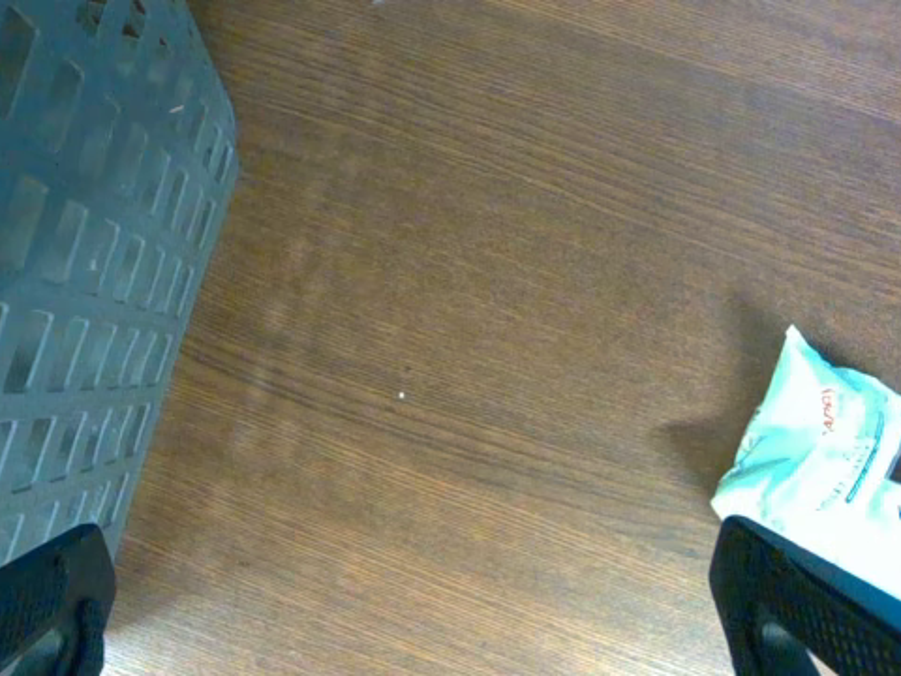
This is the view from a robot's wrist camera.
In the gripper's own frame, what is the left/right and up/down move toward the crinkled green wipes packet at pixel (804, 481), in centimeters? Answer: Right by 19.4 cm, down by 12.5 cm.
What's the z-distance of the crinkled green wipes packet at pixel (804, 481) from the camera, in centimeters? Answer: 30.3 cm.
